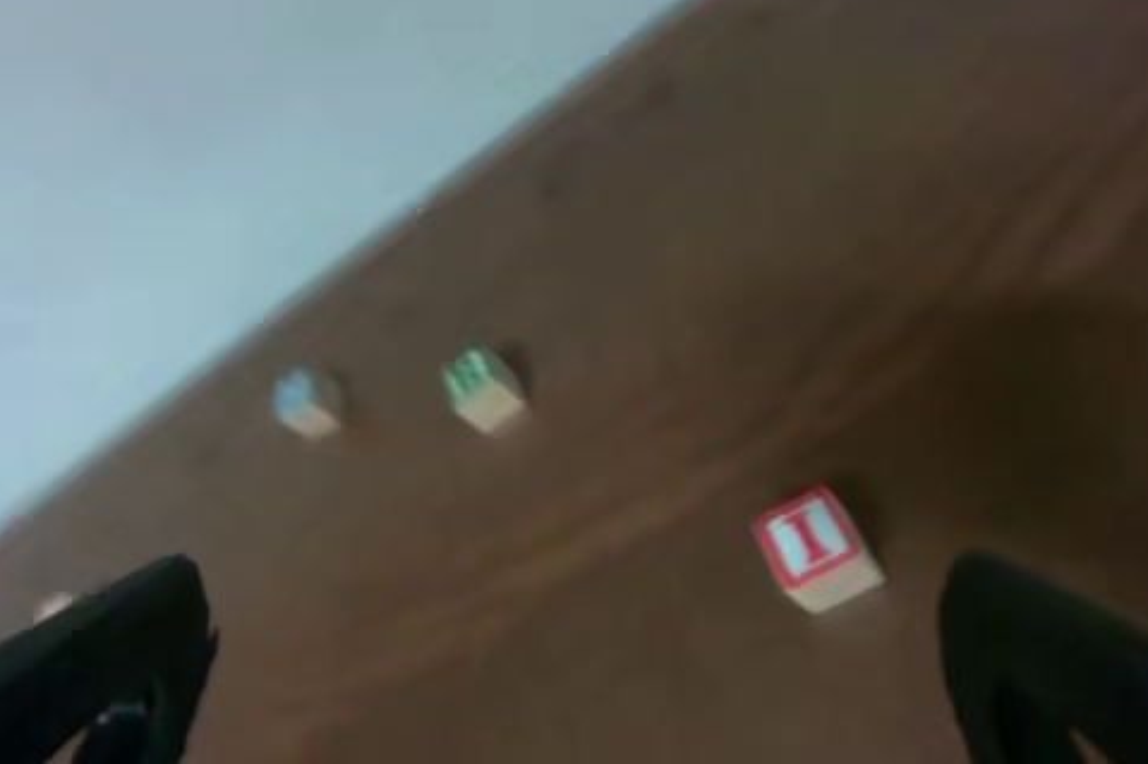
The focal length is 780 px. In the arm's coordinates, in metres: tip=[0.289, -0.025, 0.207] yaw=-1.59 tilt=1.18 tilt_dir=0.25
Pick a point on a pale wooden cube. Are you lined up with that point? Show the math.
Pale wooden cube: at (307, 393)
Spot straight below the gripper: below the image
Offset right in the image: about -0.315 m
Offset up in the image: about 0.244 m
Image right, in the arm's axes = (cos(yaw), sin(yaw)) = (cos(-1.59), sin(-1.59)) = (-0.019, -1.000)
Image up, in the arm's axes = (-sin(yaw), cos(yaw)) = (1.000, -0.019)
Move = offset right * image right + offset up * image up = -0.315 * (-0.019, -1.000) + 0.244 * (1.000, -0.019) = (0.250, 0.310) m
Goal = tip + move = (0.289, -0.025) + (0.250, 0.310) = (0.539, 0.285) m
Length of the move = sqrt(0.250^2 + 0.310^2) = 0.398 m
Lined up (within 0.02 m)? 0.398 >= 0.02, so no
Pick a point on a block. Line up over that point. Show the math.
Block: at (823, 568)
Spot straight below the gripper: below the image
Offset right in the image: about -0.017 m
Offset up in the image: about 0.071 m
Image right, in the arm's axes = (cos(yaw), sin(yaw)) = (cos(-1.59), sin(-1.59)) = (-0.019, -1.000)
Image up, in the arm's axes = (-sin(yaw), cos(yaw)) = (1.000, -0.019)
Move = offset right * image right + offset up * image up = -0.017 * (-0.019, -1.000) + 0.071 * (1.000, -0.019) = (0.071, 0.016) m
Goal = tip + move = (0.289, -0.025) + (0.071, 0.016) = (0.360, -0.009) m
Length of the move = sqrt(0.071^2 + 0.016^2) = 0.073 m
Already lined up (within 0.02 m)? 0.073 >= 0.02, so no
